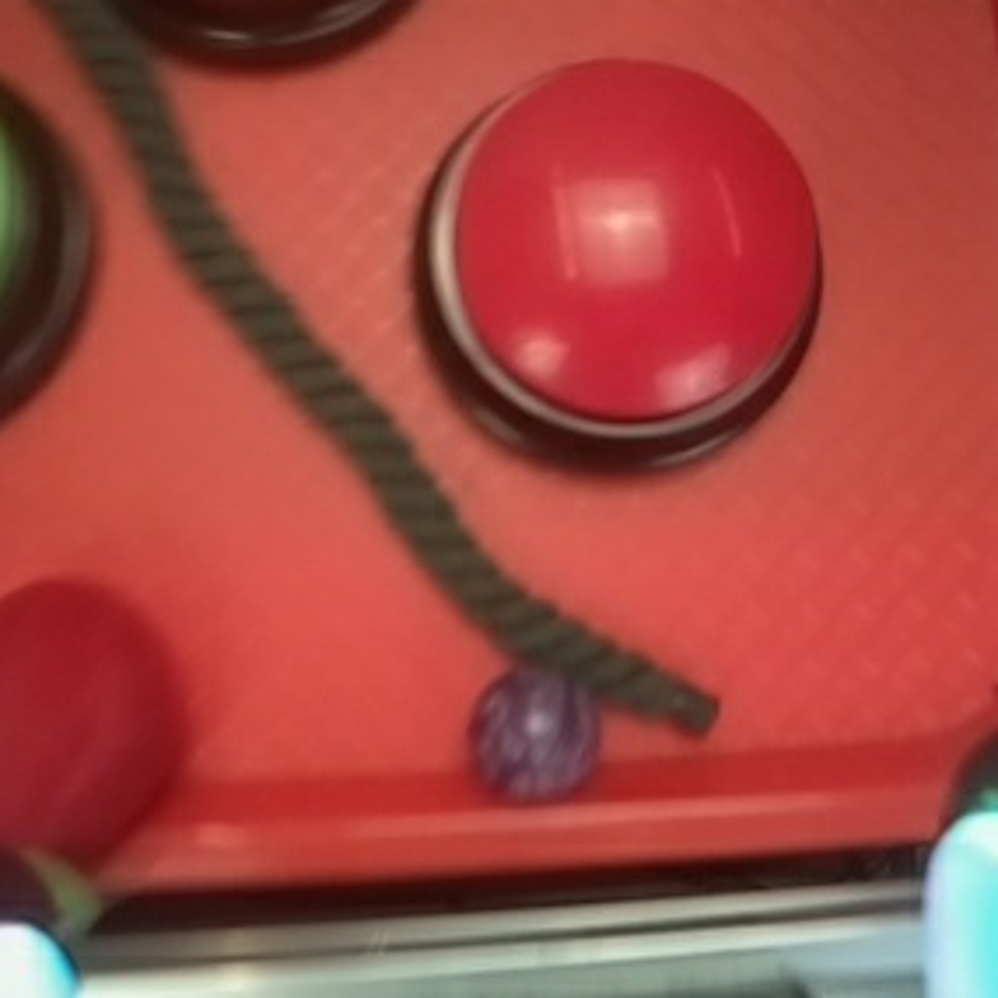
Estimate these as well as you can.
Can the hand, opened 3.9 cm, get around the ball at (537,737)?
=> Yes.
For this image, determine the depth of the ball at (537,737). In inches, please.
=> About 8.8 in.
